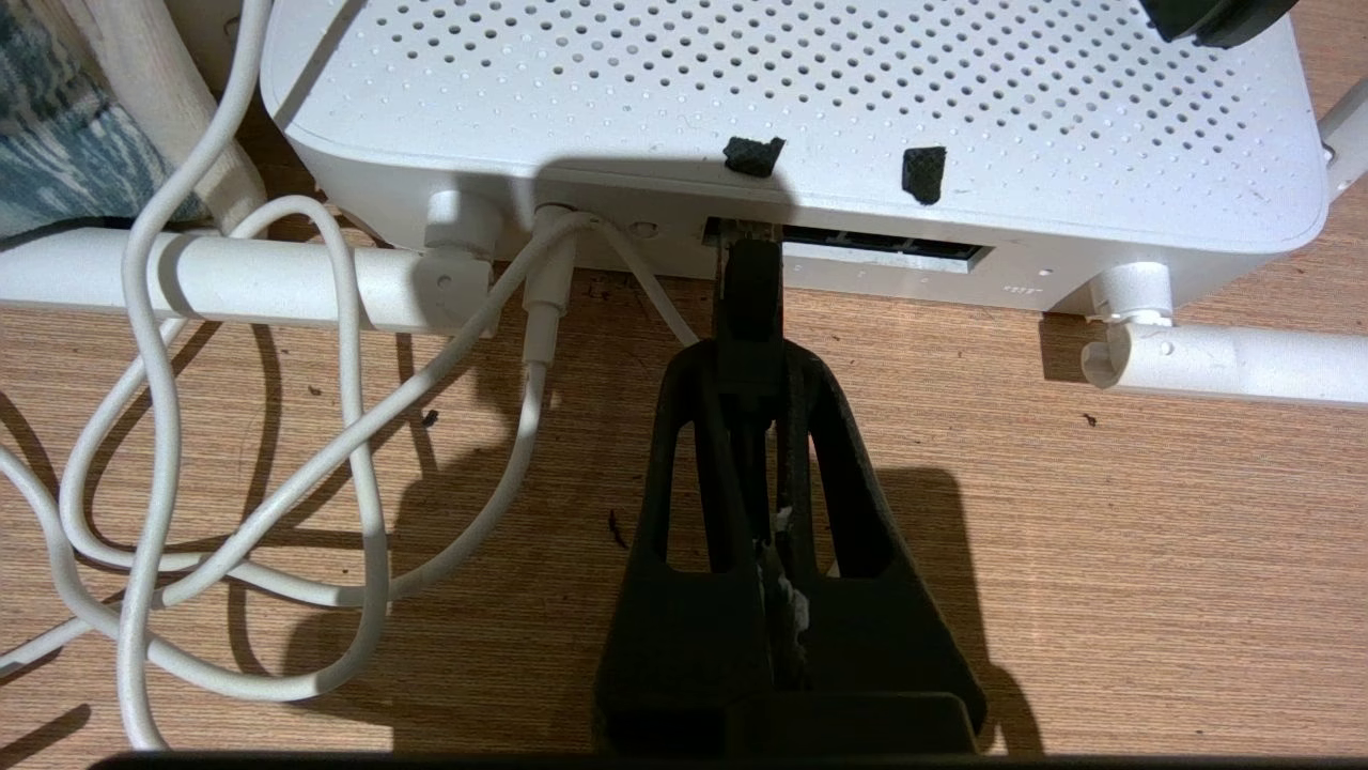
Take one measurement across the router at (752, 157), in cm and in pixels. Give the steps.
True size ≈ 18.5 cm
Edges: (300, 157), (1324, 157)
Apparent size = 1324 - 300 = 1024 px
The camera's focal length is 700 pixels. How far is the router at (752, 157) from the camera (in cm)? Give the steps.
Distance from the camera = focal length · true size / apparent size = 700 · 18.5 / 1024 = 12.6 cm
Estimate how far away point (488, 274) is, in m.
0.116
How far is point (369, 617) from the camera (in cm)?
10.3
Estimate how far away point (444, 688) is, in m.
0.120
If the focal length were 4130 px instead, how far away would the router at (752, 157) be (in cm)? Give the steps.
Distance from the camera = focal length · true size / apparent size = 4130 · 18.5 / 1024 = 74.6 cm
